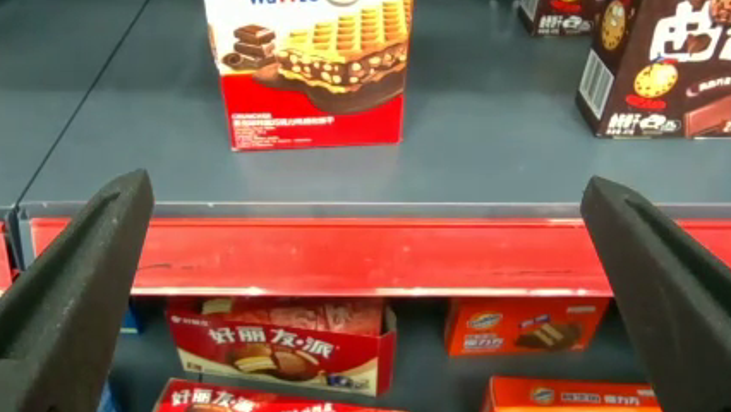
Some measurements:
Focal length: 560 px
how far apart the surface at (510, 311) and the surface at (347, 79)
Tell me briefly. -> Around 44 centimetres, point to point.
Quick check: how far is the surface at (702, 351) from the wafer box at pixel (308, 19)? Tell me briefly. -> Close to 24 centimetres.
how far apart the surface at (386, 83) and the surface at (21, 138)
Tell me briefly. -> 22 centimetres
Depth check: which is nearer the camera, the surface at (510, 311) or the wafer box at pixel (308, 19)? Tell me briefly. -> Pretty sure it's the wafer box at pixel (308, 19).
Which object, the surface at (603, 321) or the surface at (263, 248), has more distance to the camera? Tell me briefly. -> That's the surface at (603, 321).
